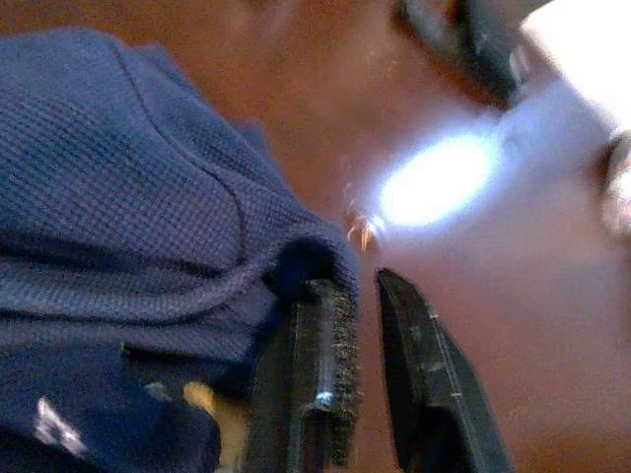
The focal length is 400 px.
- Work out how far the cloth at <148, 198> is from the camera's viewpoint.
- 90 mm
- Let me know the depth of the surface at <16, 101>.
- 81 mm
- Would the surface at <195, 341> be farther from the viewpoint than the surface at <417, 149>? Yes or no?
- no
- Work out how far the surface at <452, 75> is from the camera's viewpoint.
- 314 mm
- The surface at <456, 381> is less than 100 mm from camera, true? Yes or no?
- yes
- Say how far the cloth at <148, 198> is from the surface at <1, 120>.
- 31 mm
